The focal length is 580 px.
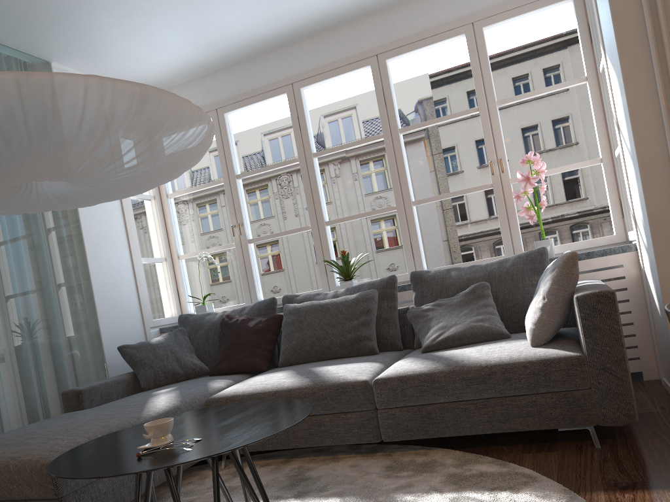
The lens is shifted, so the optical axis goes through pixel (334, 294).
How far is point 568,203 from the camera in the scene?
53.1 m

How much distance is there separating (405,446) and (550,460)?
0.76 m

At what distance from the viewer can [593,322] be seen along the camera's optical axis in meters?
2.38

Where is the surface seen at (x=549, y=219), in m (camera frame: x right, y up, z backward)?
(20.04, 6.98, -54.11)

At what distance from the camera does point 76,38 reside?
3811mm

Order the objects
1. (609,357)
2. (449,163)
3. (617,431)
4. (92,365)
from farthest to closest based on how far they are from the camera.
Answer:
(449,163), (92,365), (617,431), (609,357)

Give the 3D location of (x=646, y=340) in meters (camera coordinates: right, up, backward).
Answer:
(1.82, -0.27, -3.39)

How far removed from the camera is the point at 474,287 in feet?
10.8

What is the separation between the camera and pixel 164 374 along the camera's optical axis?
3751 mm

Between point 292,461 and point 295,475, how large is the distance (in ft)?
0.80

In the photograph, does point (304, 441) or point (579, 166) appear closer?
point (304, 441)

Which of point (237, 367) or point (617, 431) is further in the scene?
point (237, 367)

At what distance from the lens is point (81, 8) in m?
3.46

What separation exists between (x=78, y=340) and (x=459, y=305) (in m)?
2.51

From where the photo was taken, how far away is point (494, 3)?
3.87 metres

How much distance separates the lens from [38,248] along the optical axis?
12.1ft

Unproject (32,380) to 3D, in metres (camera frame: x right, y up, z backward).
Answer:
(-1.83, -0.52, -3.50)

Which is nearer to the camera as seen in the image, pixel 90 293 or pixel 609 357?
pixel 609 357

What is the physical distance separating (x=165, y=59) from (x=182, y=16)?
0.64 m

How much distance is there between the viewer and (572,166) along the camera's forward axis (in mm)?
3769

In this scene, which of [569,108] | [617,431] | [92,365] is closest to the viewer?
[617,431]

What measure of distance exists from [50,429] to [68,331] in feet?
4.02

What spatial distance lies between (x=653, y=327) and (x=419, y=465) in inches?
64.4
